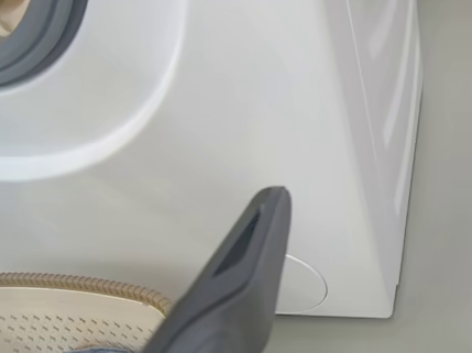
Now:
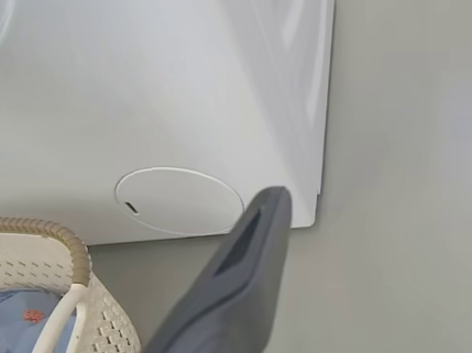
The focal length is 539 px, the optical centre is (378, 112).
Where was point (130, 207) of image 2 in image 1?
hidden
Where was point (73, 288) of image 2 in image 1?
out of view
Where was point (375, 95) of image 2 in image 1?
[458, 189]
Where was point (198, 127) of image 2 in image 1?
[303, 212]
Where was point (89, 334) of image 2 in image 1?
out of view
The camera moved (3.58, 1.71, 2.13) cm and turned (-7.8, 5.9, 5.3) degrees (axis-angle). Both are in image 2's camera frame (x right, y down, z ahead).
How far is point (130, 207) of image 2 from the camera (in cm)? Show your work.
In image 1: hidden, so can't triangulate
Estimated depth ≈ 47.2 cm
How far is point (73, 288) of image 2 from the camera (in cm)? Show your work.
In image 1: out of view, so can't triangulate
Estimated depth ≈ 34.7 cm
